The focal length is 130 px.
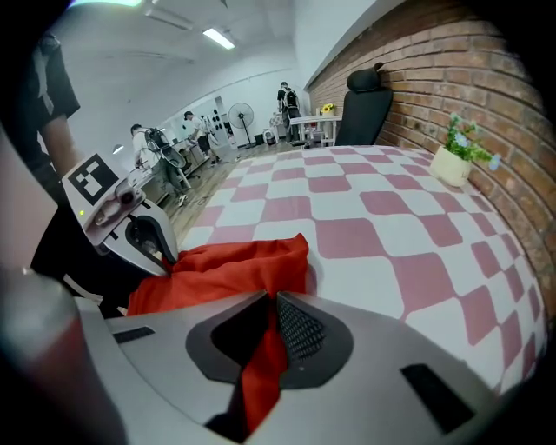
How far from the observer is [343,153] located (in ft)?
1.146

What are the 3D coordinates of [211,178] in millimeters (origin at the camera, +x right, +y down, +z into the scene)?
(-1392, -1057, 2539)

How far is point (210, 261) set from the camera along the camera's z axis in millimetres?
155

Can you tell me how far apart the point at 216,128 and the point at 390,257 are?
5089 mm

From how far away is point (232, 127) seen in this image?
3.394 meters

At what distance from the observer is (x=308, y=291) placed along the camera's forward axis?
12.7cm

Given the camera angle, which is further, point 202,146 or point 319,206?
point 202,146

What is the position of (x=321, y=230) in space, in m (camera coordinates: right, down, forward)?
(0.062, 0.004, 0.177)

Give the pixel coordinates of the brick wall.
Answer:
[451, 69]

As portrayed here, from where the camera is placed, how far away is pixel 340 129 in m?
0.816

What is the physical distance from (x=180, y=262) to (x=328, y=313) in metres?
0.189

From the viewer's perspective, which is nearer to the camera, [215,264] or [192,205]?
[215,264]

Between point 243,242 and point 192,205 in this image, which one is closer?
point 243,242

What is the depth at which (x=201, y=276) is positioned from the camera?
138 millimetres

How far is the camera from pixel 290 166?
34.4 cm

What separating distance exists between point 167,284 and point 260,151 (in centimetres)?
359.5

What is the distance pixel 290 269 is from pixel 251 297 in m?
0.046

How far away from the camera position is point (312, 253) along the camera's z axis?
0.516ft
